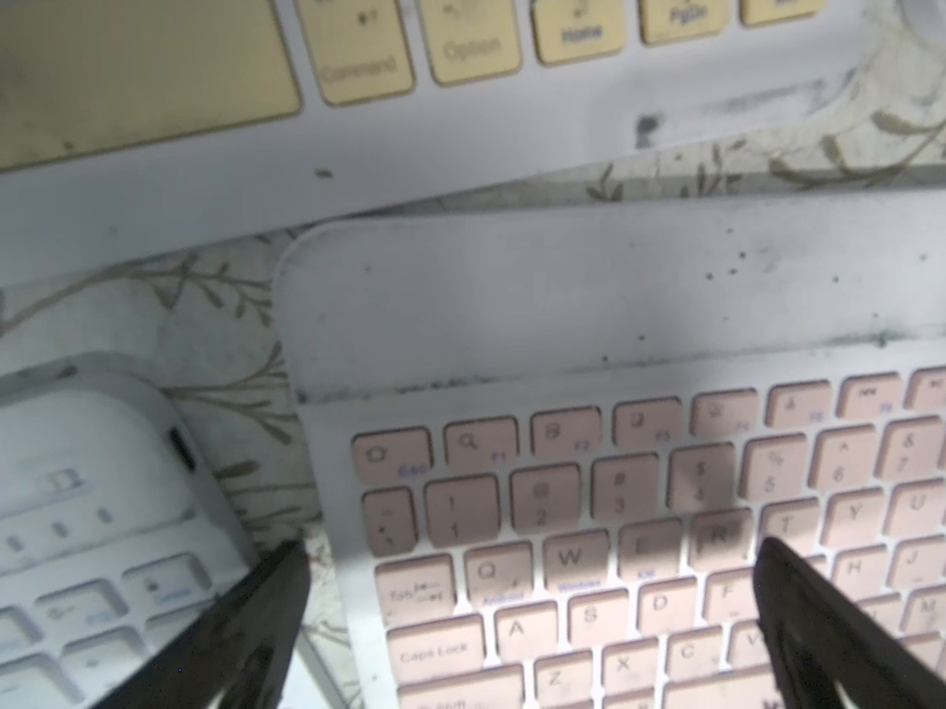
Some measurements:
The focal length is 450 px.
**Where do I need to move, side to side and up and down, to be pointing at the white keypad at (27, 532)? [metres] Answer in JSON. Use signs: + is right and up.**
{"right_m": -0.095, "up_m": 0.015}

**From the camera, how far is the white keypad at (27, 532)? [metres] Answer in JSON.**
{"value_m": 0.084}

